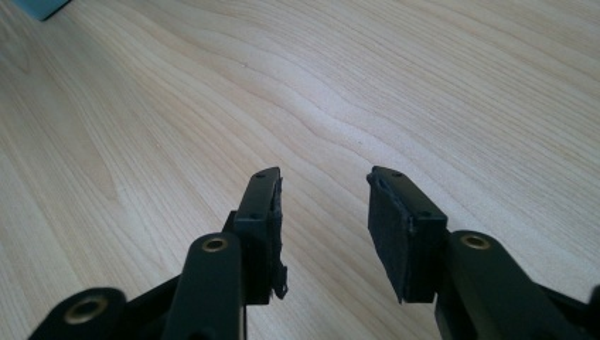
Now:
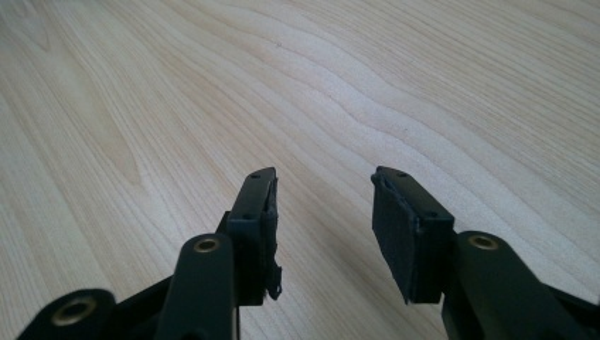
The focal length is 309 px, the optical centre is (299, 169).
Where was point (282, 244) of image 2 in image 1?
hidden
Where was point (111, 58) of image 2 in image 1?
[89, 80]
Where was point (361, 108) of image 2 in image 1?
[320, 123]
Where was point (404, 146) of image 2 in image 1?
[357, 158]
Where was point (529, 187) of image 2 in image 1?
[468, 193]
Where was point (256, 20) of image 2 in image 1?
[225, 42]
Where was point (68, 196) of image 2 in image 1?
[48, 212]
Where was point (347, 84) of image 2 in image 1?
[307, 101]
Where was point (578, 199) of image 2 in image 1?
[509, 202]
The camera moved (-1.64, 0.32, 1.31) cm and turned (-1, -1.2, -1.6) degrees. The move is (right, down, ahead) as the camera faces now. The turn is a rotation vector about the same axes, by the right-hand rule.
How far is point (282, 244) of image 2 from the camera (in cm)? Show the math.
In image 1: hidden, so can't triangulate
Depth ≈ 14.2 cm
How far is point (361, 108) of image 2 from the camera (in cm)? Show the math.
In image 1: (320, 123)
Lens distortion: small
With the camera's turn undone = (320, 123) rotated by (1, 1.2, 1.6) degrees = (328, 118)
Disparity in x = 328 - 361 = -33 px
Pixels from centre = 328 - 299 = 29 px
Depth = (focal length · move right - pixels from centre · move ahead) / disparity = (309 · (-1.64) - 29 · 1.31) / (-33) = (-506.76 - 37.99) / (-33) = -544.75 / (-33) = 16.5 cm
